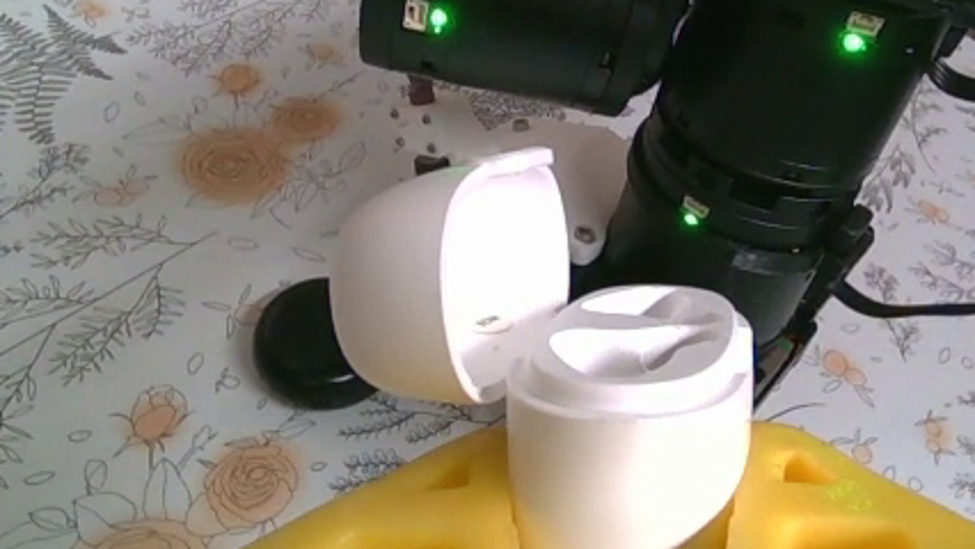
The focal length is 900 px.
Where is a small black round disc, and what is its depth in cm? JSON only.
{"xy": [310, 348], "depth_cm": 29.6}
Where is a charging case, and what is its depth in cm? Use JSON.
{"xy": [632, 486], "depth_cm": 6.8}
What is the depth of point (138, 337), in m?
0.30
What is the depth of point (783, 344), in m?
0.25
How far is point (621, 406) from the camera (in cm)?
6.8
